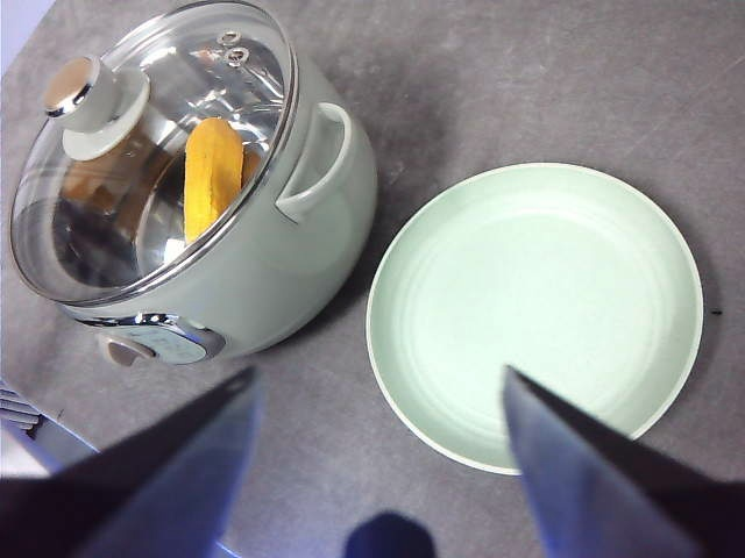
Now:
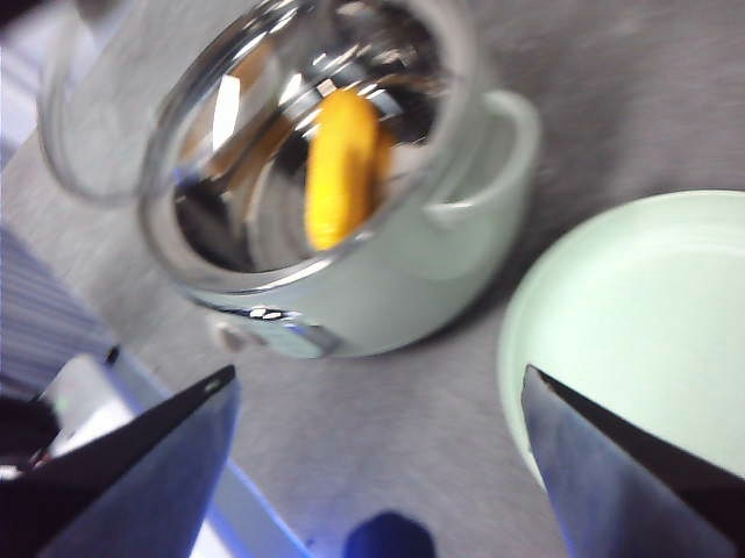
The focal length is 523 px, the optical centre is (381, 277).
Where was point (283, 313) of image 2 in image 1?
[164, 316]
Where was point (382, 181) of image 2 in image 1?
hidden
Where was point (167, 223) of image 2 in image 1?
[51, 259]
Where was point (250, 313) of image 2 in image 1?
[133, 320]
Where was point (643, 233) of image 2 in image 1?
[472, 208]
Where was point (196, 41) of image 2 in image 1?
hidden
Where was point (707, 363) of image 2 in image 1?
[530, 303]
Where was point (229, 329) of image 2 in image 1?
[118, 344]
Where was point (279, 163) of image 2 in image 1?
[162, 192]
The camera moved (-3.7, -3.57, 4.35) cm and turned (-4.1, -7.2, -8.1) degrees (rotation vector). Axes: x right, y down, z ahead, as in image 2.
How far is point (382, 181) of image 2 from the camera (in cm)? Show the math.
In image 1: hidden, so can't triangulate
Depth by eye ≈ 39.6 cm
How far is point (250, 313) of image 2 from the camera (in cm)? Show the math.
In image 1: (133, 320)
Lens distortion: small
With the camera's turn undone = (133, 320) rotated by (4.1, 7.2, 8.1) degrees = (209, 252)
Parallax in y = 252 − 313 = -61 px
Pixels from centre = 252 − 277 = -25 px
Depth = (focal length × move down − pixels from centre × move ahead) / parallax = (523 × (-3.57) − (-25) × 4.35) / (-61) = (-1867.11 − (-108.75)) / (-61) = -1758.36 / (-61) = 28.8 cm
